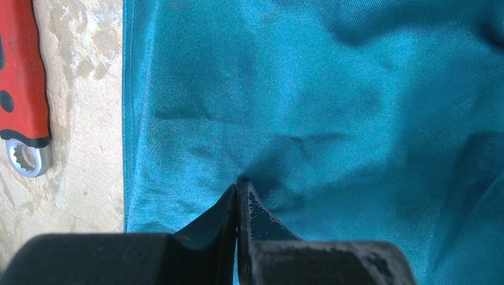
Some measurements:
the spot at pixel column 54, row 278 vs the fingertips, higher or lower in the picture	lower
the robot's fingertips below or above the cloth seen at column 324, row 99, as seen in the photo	below
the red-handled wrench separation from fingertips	152 mm
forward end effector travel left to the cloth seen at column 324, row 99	19 mm
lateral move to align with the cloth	41 mm to the right
